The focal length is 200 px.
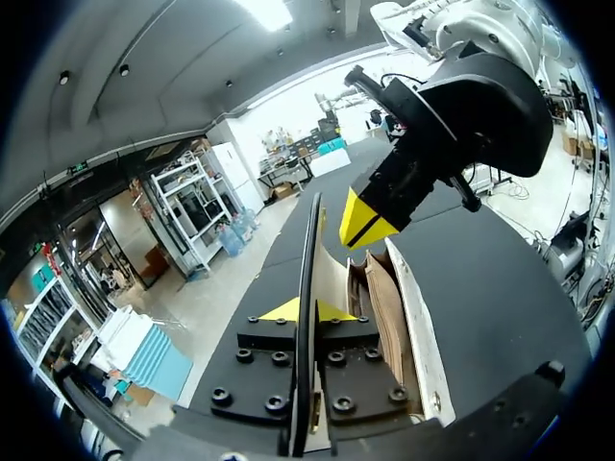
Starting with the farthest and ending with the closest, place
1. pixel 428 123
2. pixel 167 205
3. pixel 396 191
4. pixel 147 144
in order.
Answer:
pixel 147 144
pixel 167 205
pixel 396 191
pixel 428 123

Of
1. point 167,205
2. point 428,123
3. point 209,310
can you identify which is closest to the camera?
point 428,123

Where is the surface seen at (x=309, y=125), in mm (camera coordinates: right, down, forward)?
(70, -2794, 5026)

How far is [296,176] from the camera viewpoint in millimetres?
5156

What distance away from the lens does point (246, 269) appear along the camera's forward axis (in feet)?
8.345

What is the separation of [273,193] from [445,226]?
16.884 ft

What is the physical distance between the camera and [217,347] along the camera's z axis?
0.380 metres

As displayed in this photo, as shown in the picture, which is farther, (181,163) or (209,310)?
(181,163)

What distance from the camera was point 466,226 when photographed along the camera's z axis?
360mm

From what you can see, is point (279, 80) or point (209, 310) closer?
point (209, 310)

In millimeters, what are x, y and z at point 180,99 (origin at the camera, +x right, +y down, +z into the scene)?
(-2811, -2852, 3161)

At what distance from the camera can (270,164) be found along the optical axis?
17.492 feet

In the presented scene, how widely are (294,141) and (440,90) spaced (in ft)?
17.899

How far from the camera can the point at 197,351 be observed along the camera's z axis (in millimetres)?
1438

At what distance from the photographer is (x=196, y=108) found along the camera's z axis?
387.4cm

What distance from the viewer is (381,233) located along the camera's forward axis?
14.3 centimetres

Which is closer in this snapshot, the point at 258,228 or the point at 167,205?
the point at 167,205

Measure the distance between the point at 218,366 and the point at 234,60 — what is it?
5297 mm

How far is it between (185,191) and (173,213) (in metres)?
0.807

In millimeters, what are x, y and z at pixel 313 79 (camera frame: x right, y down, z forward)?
(175, -4088, 4487)

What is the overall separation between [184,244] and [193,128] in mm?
3501

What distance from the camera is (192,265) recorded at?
9.833 feet

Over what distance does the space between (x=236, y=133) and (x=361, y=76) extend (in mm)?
5812
